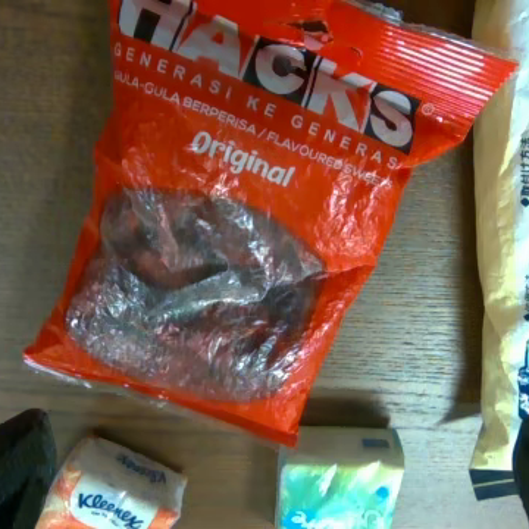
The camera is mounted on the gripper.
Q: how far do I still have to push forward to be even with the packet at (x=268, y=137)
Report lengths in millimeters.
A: 69
